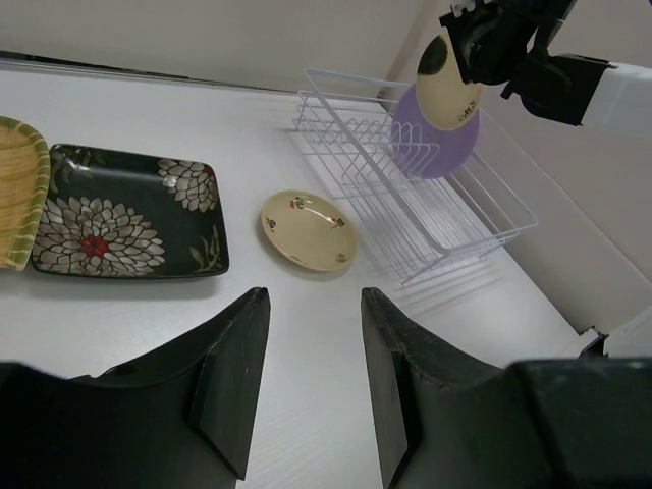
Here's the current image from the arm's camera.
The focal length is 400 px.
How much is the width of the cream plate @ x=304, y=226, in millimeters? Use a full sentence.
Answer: The cream plate @ x=304, y=226 has a width of 149 millimeters.
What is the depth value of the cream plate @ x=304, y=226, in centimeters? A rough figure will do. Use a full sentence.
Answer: Seen from the camera, the cream plate @ x=304, y=226 lies at a depth of 59 centimeters.
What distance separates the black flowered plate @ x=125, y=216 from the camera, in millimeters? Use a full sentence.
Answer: In camera coordinates, the black flowered plate @ x=125, y=216 has a depth of 461 millimeters.
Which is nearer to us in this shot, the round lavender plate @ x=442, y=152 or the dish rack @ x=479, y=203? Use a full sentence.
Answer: Of the round lavender plate @ x=442, y=152 and the dish rack @ x=479, y=203, the shallower in depth is the round lavender plate.
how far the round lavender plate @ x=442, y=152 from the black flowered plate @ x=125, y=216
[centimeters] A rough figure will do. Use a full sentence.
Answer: Measured in 3D, the distance from the round lavender plate @ x=442, y=152 to the black flowered plate @ x=125, y=216 is 57 centimeters.
